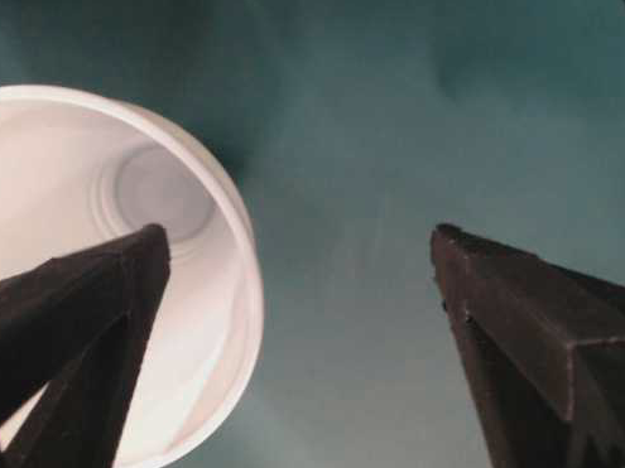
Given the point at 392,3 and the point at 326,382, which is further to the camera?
the point at 326,382

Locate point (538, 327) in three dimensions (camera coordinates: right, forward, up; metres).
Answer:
(0.026, 0.094, -0.011)

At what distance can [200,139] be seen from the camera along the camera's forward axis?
223 millimetres

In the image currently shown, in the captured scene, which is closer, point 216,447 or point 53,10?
point 53,10

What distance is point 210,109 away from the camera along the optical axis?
0.22 m

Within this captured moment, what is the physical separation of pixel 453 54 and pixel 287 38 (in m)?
0.04

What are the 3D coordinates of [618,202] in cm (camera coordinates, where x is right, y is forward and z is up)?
(8.1, 21.6, 0.8)

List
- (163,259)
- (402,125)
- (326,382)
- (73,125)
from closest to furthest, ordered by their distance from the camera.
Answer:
(163,259) < (73,125) < (402,125) < (326,382)

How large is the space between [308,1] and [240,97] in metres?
0.03

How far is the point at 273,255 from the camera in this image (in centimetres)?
23.1

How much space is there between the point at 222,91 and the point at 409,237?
6.4 cm

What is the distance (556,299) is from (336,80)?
127mm

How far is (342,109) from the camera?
216mm

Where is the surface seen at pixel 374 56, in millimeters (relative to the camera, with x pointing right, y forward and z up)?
(16, 211, 46)

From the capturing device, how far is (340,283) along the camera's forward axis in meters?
0.23

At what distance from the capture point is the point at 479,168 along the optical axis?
21.7 centimetres

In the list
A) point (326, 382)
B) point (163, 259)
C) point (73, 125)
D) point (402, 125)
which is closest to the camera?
point (163, 259)

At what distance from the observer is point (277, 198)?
226 mm

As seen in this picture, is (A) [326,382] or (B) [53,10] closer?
(B) [53,10]

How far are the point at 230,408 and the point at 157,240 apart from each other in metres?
0.04

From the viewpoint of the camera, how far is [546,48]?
20.6 cm

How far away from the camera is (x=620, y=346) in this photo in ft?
0.28
